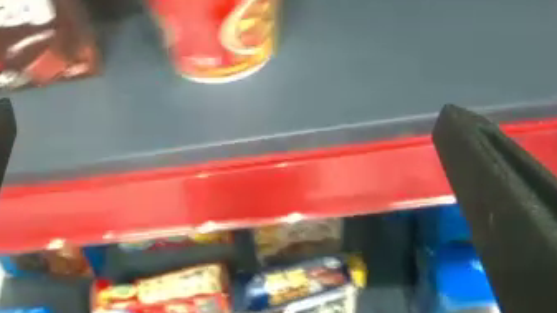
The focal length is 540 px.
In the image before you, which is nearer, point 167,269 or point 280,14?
point 280,14

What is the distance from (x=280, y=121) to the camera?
29.8 centimetres

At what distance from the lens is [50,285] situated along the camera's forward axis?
664 millimetres

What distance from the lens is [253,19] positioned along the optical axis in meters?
0.289

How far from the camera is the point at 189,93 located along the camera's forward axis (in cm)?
31.6

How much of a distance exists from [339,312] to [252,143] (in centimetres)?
31.2

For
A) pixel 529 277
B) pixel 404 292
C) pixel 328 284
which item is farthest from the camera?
pixel 404 292

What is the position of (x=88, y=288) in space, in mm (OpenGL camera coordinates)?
(-237, -166, -664)

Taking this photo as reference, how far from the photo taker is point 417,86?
0.314 metres

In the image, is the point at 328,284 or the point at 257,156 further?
the point at 328,284

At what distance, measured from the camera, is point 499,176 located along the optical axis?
0.357 feet

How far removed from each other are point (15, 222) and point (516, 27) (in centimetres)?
30.3

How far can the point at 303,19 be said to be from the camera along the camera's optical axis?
354 mm

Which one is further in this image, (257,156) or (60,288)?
(60,288)

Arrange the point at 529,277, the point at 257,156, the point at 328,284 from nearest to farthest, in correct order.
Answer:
the point at 529,277, the point at 257,156, the point at 328,284

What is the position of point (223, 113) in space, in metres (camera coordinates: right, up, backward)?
(-0.031, 0.024, -0.304)

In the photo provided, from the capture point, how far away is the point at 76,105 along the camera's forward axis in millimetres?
313

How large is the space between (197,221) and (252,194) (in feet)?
0.109

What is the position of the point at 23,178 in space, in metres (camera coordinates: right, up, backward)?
(-0.139, -0.012, -0.284)

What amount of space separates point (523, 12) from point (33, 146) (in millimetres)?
294

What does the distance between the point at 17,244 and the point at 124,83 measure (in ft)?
0.370

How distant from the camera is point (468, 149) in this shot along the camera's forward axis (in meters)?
0.120

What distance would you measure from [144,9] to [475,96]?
214 millimetres
